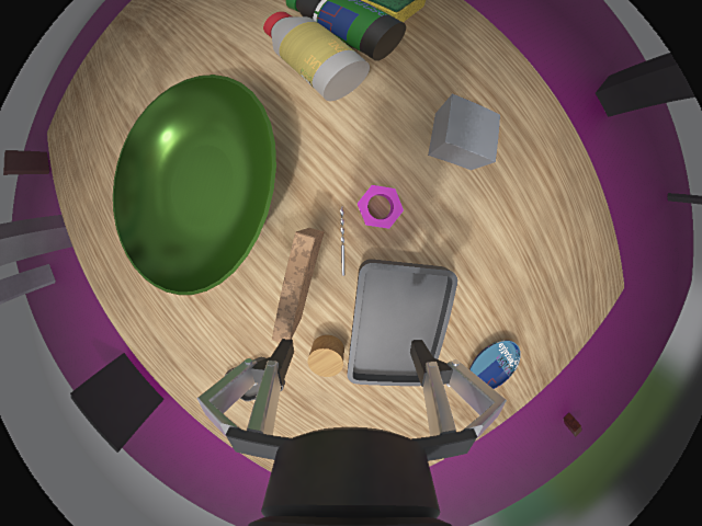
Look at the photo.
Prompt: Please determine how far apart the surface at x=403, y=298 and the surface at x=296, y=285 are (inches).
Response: 4

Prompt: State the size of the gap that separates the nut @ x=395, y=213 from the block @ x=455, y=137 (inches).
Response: 2

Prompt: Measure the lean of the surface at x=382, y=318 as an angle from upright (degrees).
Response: 90

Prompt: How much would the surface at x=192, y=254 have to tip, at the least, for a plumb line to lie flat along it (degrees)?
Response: 55

